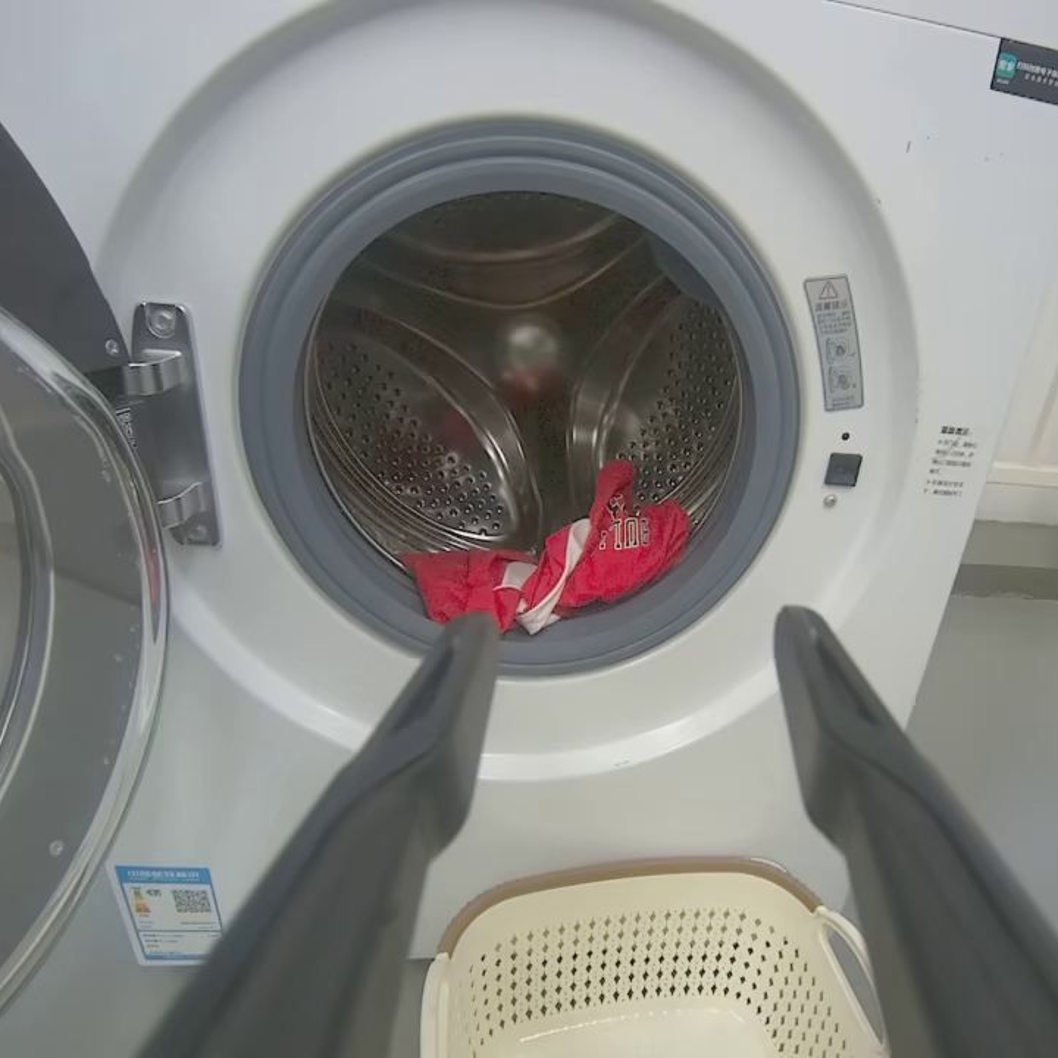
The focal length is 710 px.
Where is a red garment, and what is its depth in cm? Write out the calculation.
Position in the image: (616, 548)
Edge pixels: (428, 613), (676, 503)
Size in pixels = sqrt((676 - 428)^2 + (613 - 503)^2) = 271 px
True size: about 20.6 cm
Distance = focal length * true size / size in pixels = 710 * 20.6 / 271 = 54.0 cm
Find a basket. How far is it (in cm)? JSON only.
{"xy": [656, 957], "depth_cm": 59.3}
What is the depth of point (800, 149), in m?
0.38
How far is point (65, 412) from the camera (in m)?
0.24
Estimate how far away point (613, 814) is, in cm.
55.0
